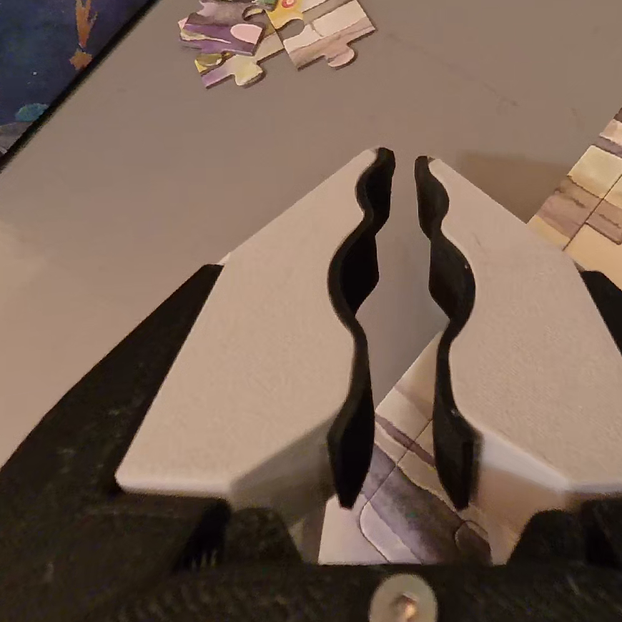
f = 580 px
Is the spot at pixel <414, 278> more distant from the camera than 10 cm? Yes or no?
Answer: Yes
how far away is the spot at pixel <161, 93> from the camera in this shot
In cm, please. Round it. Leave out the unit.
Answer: 21
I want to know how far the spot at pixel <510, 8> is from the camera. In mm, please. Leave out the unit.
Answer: 175
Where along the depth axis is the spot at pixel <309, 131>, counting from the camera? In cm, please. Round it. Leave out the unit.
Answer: 19
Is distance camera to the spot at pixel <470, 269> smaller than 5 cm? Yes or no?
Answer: No
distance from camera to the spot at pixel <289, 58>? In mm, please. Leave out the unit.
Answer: 197
